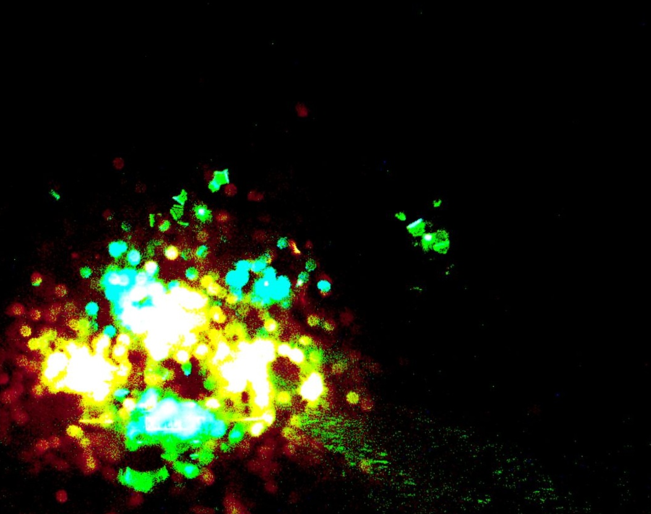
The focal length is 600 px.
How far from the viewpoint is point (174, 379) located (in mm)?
4624

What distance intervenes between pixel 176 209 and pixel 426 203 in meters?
32.8

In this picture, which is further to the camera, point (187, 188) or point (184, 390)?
point (187, 188)

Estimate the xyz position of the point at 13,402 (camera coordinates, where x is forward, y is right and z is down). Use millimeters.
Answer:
(9170, -5182, 2423)

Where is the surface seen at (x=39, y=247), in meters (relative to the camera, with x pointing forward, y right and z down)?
(65.66, -33.04, -1.56)

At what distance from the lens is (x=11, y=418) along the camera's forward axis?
7.52 m

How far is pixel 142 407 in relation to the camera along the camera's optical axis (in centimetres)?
455

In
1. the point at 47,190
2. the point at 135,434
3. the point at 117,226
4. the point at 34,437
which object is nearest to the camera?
the point at 135,434

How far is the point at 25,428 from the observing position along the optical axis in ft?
22.8

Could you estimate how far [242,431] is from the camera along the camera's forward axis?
4716 millimetres

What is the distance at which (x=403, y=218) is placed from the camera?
16599 mm

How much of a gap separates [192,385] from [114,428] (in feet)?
2.35

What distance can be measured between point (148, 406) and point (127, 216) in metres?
46.6

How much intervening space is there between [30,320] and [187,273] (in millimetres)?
13523

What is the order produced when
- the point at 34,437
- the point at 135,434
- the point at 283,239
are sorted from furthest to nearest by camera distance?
1. the point at 283,239
2. the point at 34,437
3. the point at 135,434

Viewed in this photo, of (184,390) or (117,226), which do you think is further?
(117,226)

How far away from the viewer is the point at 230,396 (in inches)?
186

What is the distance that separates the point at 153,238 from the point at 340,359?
3885 centimetres

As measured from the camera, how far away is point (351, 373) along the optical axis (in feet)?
38.2

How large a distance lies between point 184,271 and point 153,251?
316 cm

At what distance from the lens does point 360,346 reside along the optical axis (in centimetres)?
1099

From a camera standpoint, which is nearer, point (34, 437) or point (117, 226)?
point (34, 437)

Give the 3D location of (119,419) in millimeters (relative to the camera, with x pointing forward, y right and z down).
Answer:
(4487, -1578, 1267)
